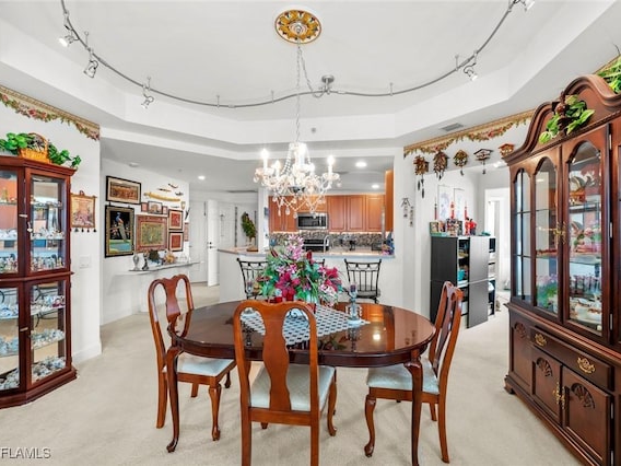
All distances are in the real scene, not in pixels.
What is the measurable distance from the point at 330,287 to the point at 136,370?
231cm

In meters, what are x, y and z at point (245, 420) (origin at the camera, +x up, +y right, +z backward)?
(-1.02, -0.35, -1.70)

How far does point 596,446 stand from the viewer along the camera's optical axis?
162 centimetres

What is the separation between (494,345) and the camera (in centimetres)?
368

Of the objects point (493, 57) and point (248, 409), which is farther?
point (493, 57)

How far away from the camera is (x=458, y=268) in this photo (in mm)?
4232

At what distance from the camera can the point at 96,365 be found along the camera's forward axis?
328 cm

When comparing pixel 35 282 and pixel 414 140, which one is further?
pixel 414 140

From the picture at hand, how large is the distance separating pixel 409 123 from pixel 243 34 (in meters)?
2.13

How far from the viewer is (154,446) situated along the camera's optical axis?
2014 millimetres

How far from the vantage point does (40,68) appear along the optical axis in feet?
8.36

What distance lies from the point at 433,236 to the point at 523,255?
183cm

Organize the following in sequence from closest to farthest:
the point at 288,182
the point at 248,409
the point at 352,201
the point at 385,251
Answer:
the point at 248,409 < the point at 288,182 < the point at 385,251 < the point at 352,201

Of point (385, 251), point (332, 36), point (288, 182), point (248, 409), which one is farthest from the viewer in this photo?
point (385, 251)

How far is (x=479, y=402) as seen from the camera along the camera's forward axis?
2438mm

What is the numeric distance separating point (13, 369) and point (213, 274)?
5206 mm

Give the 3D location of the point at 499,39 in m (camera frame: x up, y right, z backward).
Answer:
(1.47, 1.44, -2.28)

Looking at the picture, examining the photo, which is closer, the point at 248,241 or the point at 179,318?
the point at 179,318

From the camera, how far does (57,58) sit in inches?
105

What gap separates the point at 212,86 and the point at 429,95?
7.44ft

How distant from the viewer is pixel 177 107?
12.3 feet

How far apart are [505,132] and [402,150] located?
4.54 feet

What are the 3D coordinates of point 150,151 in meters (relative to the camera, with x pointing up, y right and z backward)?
(1.08, -2.11, -4.20)
